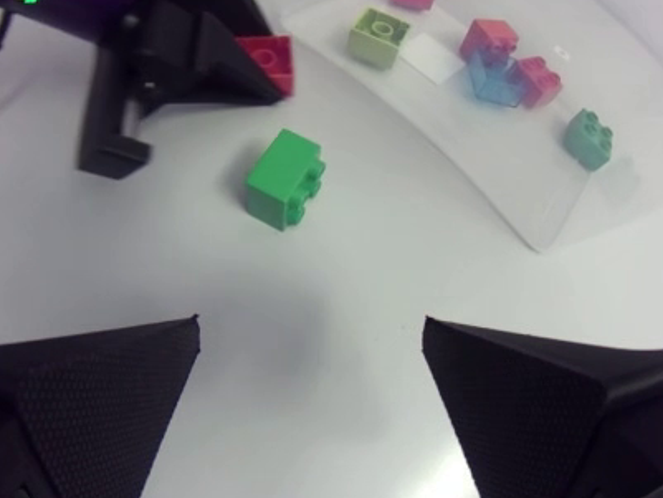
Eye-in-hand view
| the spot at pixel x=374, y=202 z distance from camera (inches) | 7.3 |
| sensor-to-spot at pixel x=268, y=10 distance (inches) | 8.9 |
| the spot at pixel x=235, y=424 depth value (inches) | 5.6 |
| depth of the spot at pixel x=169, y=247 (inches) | 6.4 |
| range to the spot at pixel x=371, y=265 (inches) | 6.9 |
